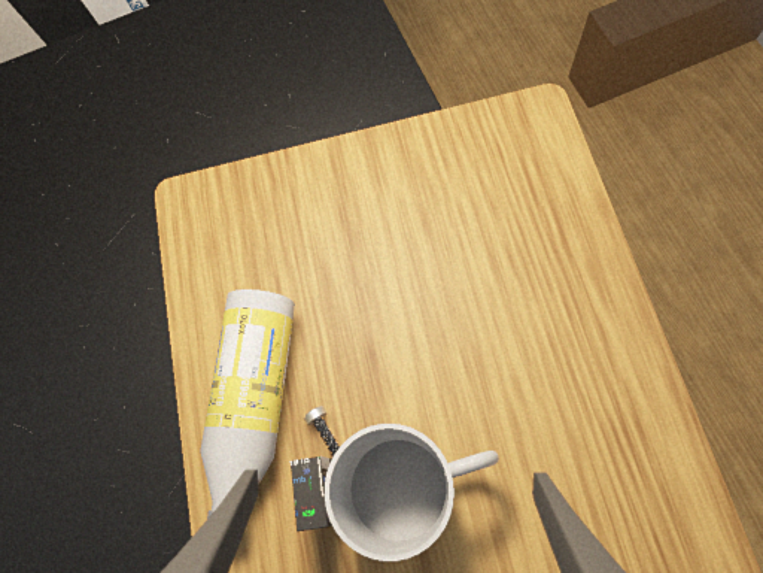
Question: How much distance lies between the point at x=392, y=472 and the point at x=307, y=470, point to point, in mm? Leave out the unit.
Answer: 81

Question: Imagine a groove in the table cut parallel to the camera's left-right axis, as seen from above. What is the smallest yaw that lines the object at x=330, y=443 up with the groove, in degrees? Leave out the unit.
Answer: 58

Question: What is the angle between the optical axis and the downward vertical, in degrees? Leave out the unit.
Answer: 19

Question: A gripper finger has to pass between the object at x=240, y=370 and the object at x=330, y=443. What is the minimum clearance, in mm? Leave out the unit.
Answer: 19

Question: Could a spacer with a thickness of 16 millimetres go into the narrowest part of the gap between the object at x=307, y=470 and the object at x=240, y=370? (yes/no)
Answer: Yes

